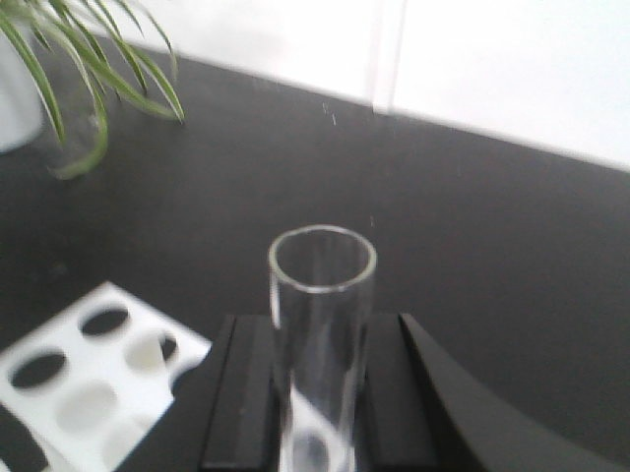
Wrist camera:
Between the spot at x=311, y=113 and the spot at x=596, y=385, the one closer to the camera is the spot at x=596, y=385.
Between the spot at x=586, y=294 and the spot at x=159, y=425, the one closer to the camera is the spot at x=159, y=425.
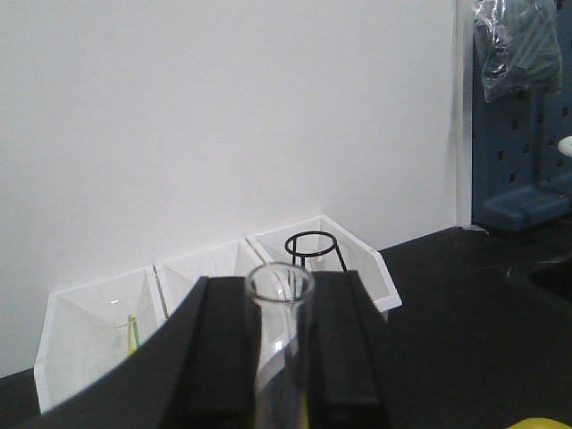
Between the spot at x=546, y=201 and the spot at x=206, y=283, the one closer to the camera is the spot at x=206, y=283.
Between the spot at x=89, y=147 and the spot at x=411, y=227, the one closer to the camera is the spot at x=89, y=147.
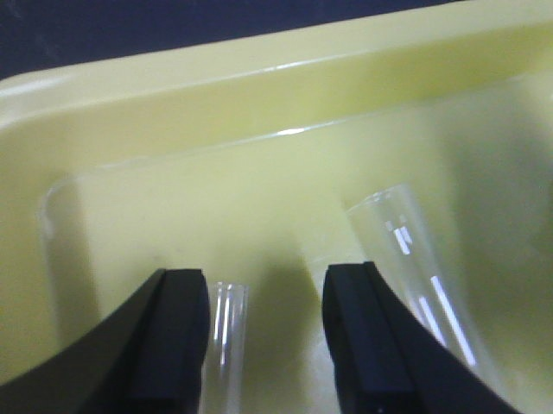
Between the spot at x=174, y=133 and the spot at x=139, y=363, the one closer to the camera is the spot at x=139, y=363.
